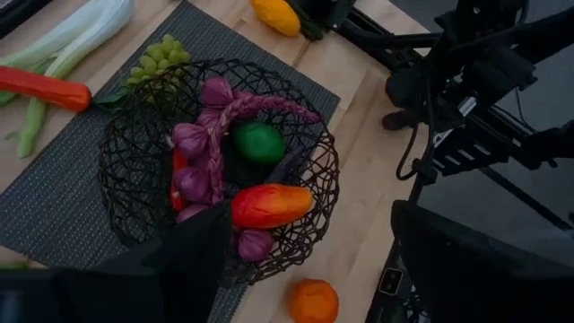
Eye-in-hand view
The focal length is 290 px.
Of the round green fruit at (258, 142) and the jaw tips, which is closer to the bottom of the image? The jaw tips are nearer the bottom of the image than the round green fruit at (258, 142).
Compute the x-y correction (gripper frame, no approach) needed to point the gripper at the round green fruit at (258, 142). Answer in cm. To center the round green fruit at (258, 142) on the tool axis, the gripper moves 6 cm to the left and 6 cm down.
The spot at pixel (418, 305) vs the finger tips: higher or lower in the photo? The spot at pixel (418, 305) is lower in the photo.
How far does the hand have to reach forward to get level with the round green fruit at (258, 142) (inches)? Estimated 13 in.
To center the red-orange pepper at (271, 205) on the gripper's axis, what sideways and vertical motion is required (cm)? It's 3 cm to the left and 13 cm down.
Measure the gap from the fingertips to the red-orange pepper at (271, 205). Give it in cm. Approximately 28 cm.
